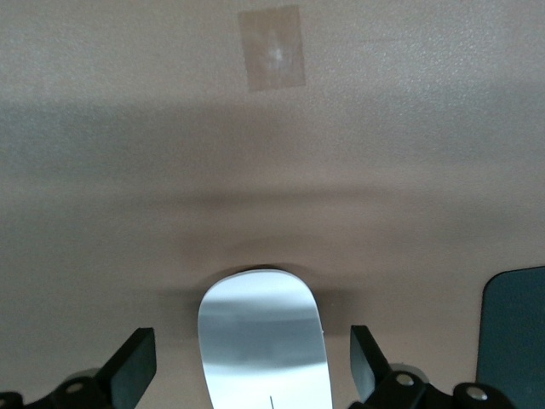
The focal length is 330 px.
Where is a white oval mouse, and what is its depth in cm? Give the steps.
Location: (260, 325)
Opposite edges: (201, 352), (322, 335)
Apparent size = sqrt((322 - 201)**2 + (352 - 335)**2) = 122 px
Real size ~ 5.9 cm
Depth = focal length * real size / apparent size = 330 * 5.9 / 122 = 16.0 cm
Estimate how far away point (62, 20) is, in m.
0.128
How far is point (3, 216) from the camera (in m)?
0.149
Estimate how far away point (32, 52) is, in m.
0.131
